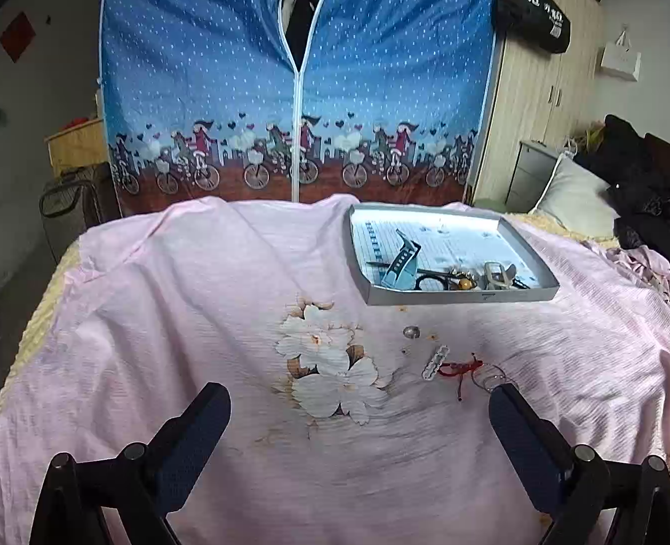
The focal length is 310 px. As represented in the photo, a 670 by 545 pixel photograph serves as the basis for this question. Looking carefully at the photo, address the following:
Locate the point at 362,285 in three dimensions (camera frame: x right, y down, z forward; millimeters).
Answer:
(39, 17, 428)

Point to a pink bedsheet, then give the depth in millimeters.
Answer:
(195, 310), 336 millimeters

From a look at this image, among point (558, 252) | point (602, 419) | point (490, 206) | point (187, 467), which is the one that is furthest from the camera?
point (490, 206)

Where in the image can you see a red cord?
(460,370)

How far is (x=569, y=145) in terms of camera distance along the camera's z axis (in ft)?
3.917

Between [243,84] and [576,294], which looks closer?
[576,294]

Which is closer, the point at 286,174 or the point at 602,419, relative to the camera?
the point at 602,419

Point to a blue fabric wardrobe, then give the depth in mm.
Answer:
[300,79], 918 mm

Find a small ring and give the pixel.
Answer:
(411, 331)

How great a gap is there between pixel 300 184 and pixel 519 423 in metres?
1.165

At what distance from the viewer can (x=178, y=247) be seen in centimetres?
45.3

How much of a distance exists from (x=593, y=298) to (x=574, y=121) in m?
1.378

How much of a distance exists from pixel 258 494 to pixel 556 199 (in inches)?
45.84

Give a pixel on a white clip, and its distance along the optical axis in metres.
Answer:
[435, 361], 0.344 metres

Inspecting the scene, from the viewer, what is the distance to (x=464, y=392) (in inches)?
11.89

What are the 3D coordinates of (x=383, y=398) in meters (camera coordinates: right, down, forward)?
(0.049, 0.130, 0.296)

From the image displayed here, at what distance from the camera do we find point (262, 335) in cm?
34.7

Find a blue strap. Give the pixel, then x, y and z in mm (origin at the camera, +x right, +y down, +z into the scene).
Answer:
(401,265), at (92, -10, 417)

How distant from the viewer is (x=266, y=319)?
36.7 centimetres

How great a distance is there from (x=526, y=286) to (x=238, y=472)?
19.84 inches

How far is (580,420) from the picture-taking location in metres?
0.245

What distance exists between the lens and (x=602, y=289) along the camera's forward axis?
41.9 centimetres

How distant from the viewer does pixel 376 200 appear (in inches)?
49.08
